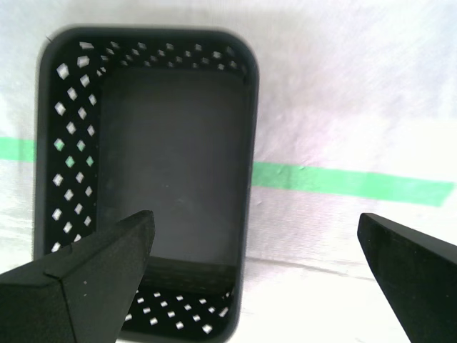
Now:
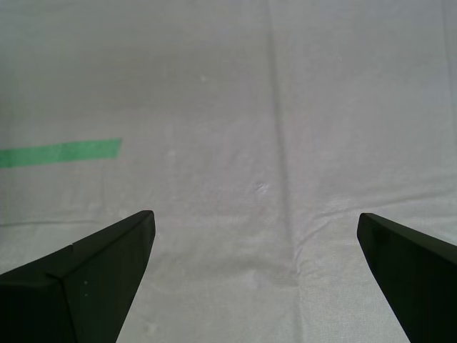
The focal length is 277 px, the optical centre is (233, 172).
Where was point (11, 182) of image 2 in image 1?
[287, 208]
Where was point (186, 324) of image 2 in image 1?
out of view
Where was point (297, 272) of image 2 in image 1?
out of view
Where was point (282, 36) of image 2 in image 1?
out of view
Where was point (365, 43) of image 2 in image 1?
out of view
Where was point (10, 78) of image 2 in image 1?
[314, 69]
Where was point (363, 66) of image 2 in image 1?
out of view
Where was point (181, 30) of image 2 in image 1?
out of view
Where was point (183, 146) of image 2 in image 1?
out of view
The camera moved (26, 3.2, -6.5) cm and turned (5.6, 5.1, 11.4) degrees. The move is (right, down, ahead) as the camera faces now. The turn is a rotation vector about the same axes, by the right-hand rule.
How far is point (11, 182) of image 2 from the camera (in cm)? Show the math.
Same point in image 1: (287, 208)
Lens distortion: small
Without the rotation = (287, 208) rotated by (-5.6, -5.1, -11.4) degrees = (271, 226)
Parallax in x = 271 - 11 = 260 px
Pixels from centre = 271 - 233 = 38 px
Depth = (focal length * move right - pixels from centre * move ahead) / parallax = (277 * 26 - 38 * (-6.5)) / 260 = (7202 - (-247)) / 260 = 7449 / 260 = 28.6 cm
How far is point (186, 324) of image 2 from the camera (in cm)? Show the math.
Same point in image 1: out of view, so can't triangulate
Depth ~ 27.9 cm
